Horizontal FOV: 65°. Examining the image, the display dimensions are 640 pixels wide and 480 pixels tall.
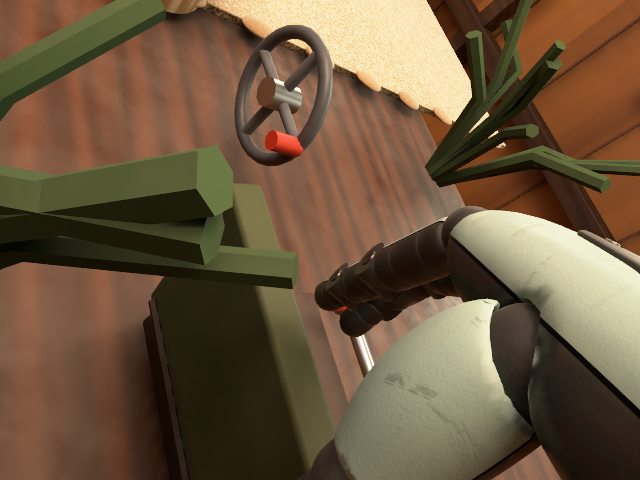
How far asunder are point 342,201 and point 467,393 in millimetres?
548

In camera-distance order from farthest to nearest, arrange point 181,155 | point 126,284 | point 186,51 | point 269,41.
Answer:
point 186,51
point 269,41
point 126,284
point 181,155

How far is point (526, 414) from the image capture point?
0.239ft

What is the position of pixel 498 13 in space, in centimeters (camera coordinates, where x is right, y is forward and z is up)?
(92.3, 259.7, 117.1)

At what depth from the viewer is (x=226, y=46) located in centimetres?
61.3

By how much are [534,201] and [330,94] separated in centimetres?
240.6

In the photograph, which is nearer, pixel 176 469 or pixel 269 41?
pixel 176 469

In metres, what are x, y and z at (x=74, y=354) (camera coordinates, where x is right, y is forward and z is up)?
(-0.155, 0.316, -0.072)

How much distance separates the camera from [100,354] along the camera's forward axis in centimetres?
32.7

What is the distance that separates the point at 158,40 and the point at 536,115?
2.272m

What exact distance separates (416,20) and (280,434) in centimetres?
121.9

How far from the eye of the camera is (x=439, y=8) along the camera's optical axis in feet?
9.926

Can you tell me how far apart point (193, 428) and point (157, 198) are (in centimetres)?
16.9

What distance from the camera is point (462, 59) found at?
2.890m

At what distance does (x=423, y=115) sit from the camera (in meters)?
3.048

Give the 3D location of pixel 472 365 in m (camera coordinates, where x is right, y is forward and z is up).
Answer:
(0.022, 0.073, -0.018)

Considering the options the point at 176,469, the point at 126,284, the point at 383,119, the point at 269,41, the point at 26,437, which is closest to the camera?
the point at 26,437

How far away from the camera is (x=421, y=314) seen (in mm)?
610

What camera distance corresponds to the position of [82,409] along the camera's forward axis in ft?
0.996

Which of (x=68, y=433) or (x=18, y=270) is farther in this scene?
(x=18, y=270)

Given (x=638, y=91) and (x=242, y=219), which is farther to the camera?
(x=638, y=91)

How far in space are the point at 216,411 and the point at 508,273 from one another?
0.190m

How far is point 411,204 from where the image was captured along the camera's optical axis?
739 mm
